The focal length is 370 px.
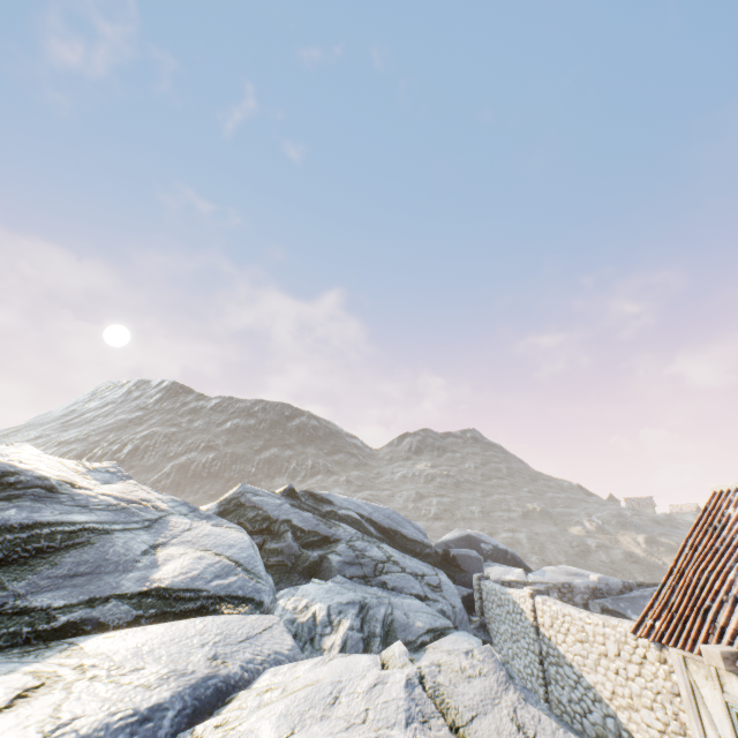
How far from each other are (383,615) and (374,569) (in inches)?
201

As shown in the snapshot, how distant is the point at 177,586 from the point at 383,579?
968 cm

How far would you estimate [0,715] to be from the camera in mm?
3490

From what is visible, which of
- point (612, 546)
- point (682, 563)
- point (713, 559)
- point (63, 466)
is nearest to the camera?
point (713, 559)

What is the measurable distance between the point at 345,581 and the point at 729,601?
10.1 m

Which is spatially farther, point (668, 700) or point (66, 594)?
point (668, 700)

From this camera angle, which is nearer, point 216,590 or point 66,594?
point 66,594

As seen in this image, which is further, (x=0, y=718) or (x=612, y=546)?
(x=612, y=546)

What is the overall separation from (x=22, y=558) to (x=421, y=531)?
19131 mm

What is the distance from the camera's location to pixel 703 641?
640 centimetres

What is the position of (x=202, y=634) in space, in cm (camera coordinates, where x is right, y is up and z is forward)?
(-259, -414, 575)

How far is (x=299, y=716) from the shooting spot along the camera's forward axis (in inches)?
138

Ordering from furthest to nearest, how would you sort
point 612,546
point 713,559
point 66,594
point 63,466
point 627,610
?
point 612,546, point 627,610, point 63,466, point 713,559, point 66,594

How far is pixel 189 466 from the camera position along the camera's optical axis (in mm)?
79688

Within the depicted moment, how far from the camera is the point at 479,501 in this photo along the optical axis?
78.2 m

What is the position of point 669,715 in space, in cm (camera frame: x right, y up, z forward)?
(579, -668, 711)

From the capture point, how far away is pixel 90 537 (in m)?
8.38

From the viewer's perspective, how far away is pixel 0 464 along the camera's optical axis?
8.52 meters

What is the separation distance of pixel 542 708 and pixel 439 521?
66.2m

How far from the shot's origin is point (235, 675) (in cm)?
471

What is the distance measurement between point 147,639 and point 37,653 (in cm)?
136

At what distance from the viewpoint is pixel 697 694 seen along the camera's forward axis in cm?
642

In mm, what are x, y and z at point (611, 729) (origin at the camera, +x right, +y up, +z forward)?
(5884, -8736, 8945)
